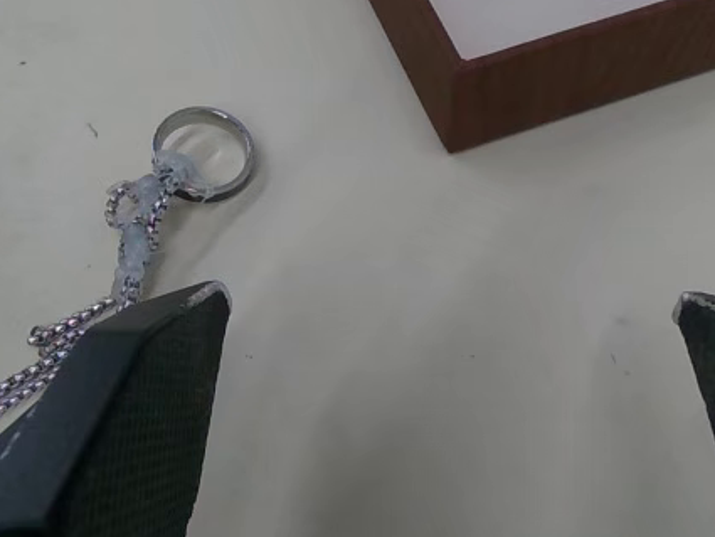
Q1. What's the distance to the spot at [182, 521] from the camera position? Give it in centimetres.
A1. 8.4 cm.

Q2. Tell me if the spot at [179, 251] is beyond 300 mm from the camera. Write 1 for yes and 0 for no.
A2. 0

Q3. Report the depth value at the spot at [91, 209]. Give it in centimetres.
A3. 14.6 cm.

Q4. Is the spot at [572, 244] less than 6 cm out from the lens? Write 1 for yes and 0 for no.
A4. 0

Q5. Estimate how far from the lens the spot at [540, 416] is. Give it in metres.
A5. 0.121 m.

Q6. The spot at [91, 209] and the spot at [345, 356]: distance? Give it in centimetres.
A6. 6.5 cm.

